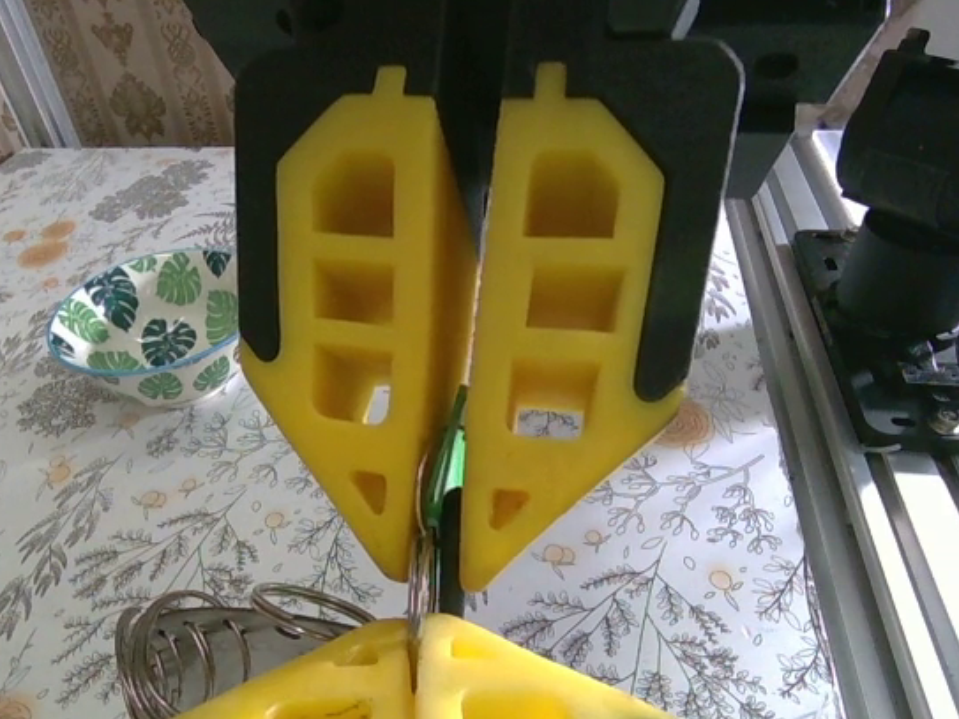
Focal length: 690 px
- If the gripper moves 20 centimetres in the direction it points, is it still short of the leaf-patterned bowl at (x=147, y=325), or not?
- Yes
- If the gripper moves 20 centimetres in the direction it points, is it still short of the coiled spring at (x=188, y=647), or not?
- No
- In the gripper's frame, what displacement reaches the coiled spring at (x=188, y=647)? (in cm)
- Left by 8.6 centimetres; down by 13.0 centimetres; forward by 12.8 centimetres
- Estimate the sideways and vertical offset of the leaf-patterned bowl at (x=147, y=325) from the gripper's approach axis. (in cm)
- Left by 16.4 centimetres; down by 7.3 centimetres
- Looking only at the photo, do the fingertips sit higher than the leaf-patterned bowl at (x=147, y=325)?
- No
